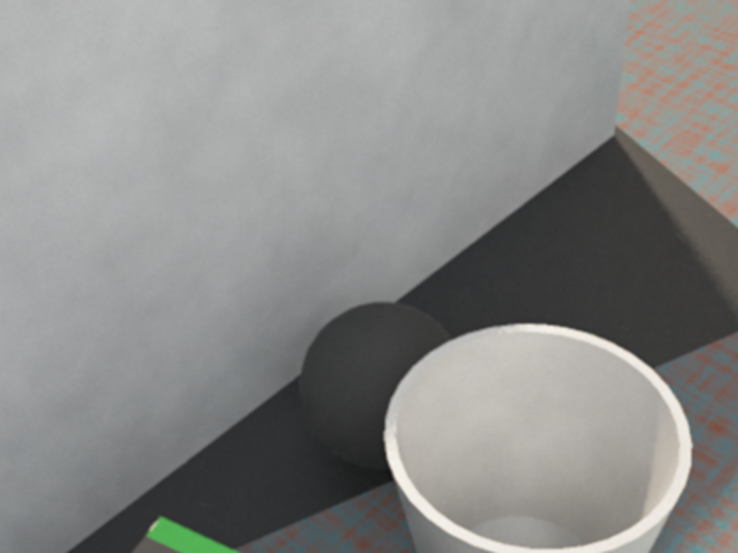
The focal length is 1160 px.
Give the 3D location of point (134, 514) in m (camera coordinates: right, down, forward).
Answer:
(-0.086, 0.088, 0.423)

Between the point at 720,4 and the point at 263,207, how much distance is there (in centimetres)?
37.8

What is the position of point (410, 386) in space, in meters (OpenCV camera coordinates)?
(0.013, 0.034, 0.353)

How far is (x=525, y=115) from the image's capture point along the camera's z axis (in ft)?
1.67

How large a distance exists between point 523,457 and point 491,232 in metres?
0.16

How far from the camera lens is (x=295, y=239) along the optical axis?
42.7 centimetres

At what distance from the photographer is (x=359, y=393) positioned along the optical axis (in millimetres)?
395

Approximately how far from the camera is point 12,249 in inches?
13.00

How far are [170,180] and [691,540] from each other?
0.715ft

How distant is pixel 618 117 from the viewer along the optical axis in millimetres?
593

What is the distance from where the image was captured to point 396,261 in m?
0.49

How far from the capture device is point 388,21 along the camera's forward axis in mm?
409

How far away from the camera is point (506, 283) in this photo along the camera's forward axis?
0.51m
